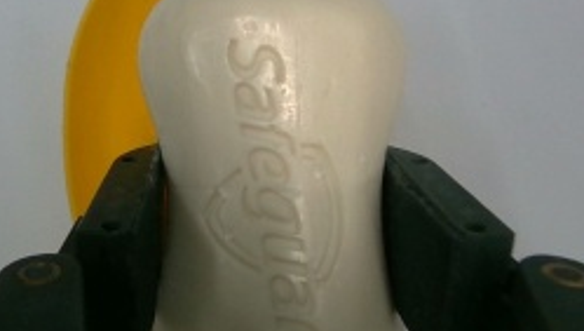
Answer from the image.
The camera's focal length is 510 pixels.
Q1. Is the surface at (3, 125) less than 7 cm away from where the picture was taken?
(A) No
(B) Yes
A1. A

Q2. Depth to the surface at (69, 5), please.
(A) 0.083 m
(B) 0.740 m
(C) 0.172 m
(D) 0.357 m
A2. C

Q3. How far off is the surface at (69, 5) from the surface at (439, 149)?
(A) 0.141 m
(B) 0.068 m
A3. A

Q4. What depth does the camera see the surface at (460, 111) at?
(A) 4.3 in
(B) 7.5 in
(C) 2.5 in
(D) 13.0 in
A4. B

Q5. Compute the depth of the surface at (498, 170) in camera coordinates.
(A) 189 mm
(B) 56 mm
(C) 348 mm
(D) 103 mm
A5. A

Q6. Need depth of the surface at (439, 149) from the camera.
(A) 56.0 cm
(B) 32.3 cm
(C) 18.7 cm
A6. C

